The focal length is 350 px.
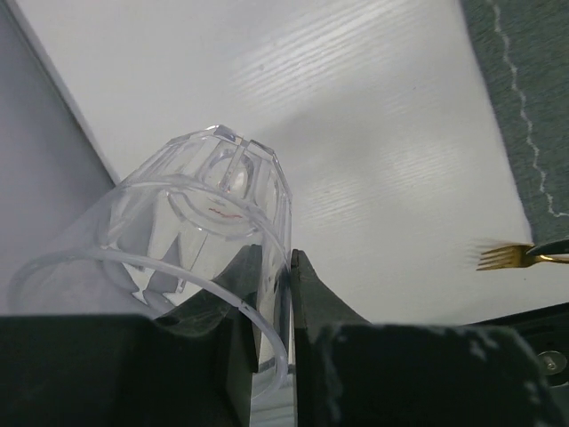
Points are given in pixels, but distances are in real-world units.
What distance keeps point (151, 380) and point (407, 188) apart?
11.75 inches

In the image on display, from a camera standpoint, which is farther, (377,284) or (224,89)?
(377,284)

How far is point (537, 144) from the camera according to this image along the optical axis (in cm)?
27.8

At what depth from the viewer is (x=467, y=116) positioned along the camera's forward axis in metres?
0.279

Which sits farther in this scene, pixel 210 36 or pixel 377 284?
pixel 377 284

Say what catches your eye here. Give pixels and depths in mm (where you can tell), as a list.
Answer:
- clear faceted drinking glass [213, 205]
- white dinner table [356, 133]: 299 mm

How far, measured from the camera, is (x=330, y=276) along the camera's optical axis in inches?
13.96

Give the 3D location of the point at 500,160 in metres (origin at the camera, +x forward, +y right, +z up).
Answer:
(0.288, 0.177, 0.047)

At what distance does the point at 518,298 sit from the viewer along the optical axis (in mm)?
331

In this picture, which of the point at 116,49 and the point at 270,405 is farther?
the point at 270,405

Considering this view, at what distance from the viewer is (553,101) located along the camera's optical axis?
26.6 cm

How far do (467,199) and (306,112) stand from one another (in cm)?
16.0

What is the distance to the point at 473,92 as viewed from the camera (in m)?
0.272

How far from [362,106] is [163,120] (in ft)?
0.594

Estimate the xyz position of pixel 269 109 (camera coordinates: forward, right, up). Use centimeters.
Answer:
(30.3, -1.6, 9.3)

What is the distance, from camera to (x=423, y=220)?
1.041 ft

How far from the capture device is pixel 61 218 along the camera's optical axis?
322mm

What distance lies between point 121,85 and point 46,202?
12.6 centimetres
